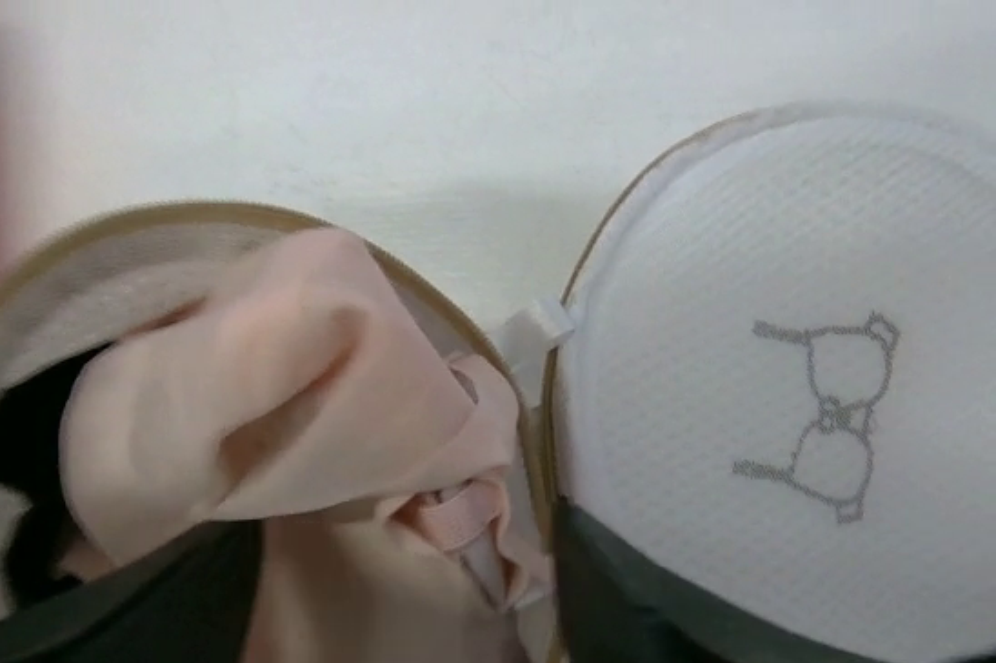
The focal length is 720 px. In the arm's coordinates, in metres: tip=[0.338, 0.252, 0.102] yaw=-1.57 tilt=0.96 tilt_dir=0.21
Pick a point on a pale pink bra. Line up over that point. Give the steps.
Pale pink bra: at (289, 398)
Spot straight below the gripper: (403, 520)
Gap right in the image ≈ -0.005 m
Gap up in the image ≈ 0.022 m
Image right, in the arm's axes = (cos(yaw), sin(yaw)) = (cos(-1.57), sin(-1.57)) = (0.001, -1.000)
Image up, in the arm's axes = (-sin(yaw), cos(yaw)) = (1.000, 0.001)
Move = gap right × image right + gap up × image up = -0.005 × (0.001, -1.000) + 0.022 × (1.000, 0.001) = (0.022, 0.005) m
New position = tip + move = (0.338, 0.252) + (0.022, 0.005) = (0.360, 0.257) m
Distance to move = √(0.022² + 0.005²) = 0.023 m
Lined up to begin with (within 0.02 m)? 0.023 ≥ 0.02, so no
